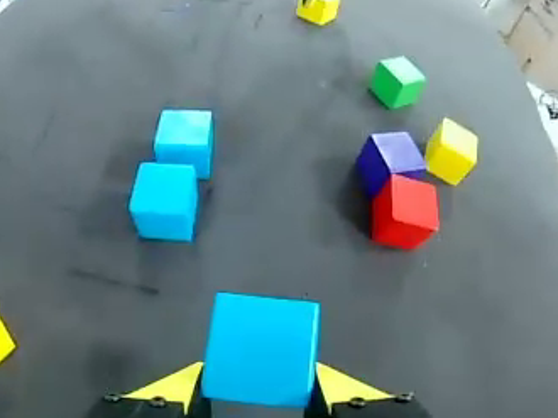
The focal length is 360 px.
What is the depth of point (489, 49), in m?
0.356
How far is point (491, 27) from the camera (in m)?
0.397
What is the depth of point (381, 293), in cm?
19.2
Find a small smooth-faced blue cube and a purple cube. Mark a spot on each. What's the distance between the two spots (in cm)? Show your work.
Small smooth-faced blue cube: at (185, 131), depth ≈ 19.1 cm
Purple cube: at (393, 153), depth ≈ 20.0 cm
Gap in the image plane ≈ 12.2 cm
Depth gap = 20.0 - 19.1 = 0.9 cm
Straight-line distance = √(gap in the image plane² + depth gap²) = √(12.2² + 0.9²) = 12.2 cm
